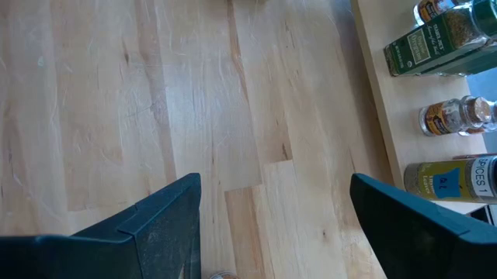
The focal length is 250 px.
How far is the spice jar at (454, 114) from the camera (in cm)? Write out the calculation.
Actual span: about 3.9 cm
Endpoints: (451, 99), (458, 131)
Apparent span = sqrt((458 - 451)^2 + (131 - 99)^2) = 33 px
Distance = focal length * actual span / apparent span = 250 * 3.9 / 33 = 29.5 cm
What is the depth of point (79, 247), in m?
0.042
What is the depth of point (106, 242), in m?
0.049
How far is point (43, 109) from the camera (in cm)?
20.4
